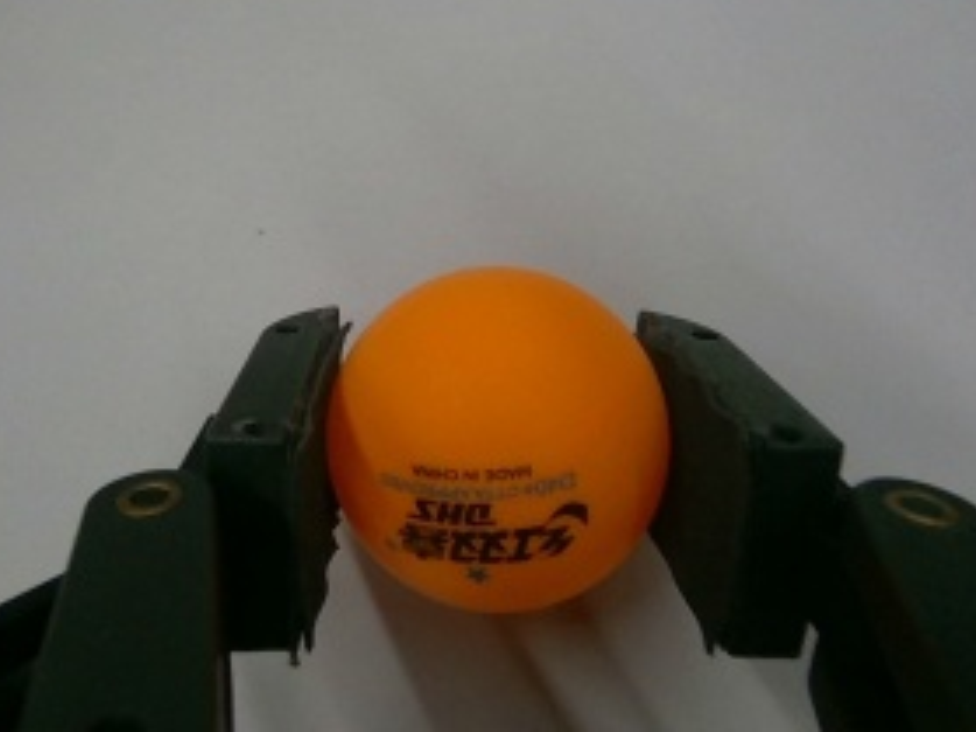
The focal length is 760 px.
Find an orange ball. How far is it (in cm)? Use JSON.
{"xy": [498, 432], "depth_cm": 6.2}
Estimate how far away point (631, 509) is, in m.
0.07
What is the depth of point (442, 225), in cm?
13.8
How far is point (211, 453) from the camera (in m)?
0.07
